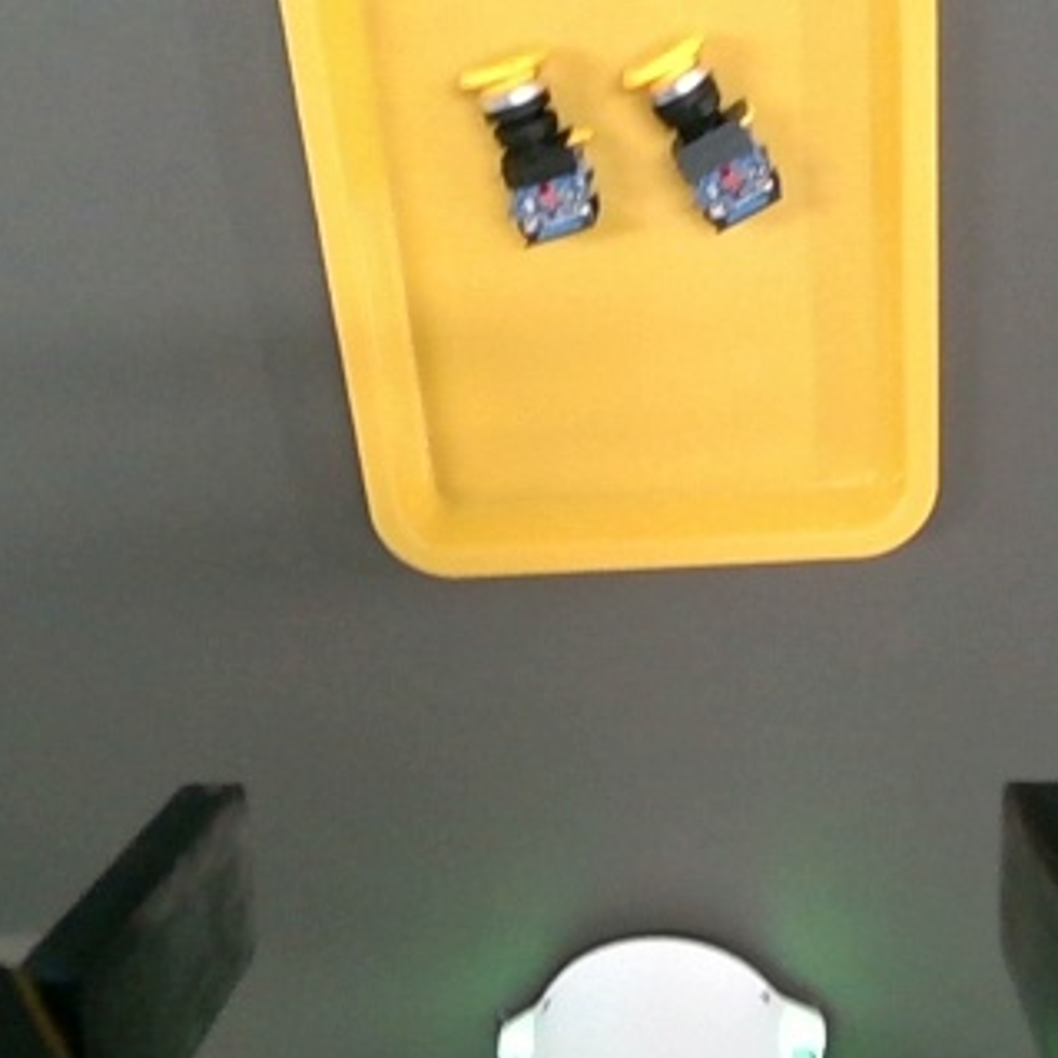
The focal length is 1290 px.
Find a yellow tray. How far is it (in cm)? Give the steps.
Location: (645, 389)
Endpoints: (316, 203), (935, 167)
Size in pixels = sqrt((935 - 316)**2 + (203 - 167)**2) = 620 px
Actual size ~ 26.4 cm
Distance = focal length * actual size / size in pixels = 1290 * 26.4 / 620 = 54.9 cm
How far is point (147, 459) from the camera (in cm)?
63.1
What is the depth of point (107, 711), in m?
0.686
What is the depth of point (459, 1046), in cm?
76.5
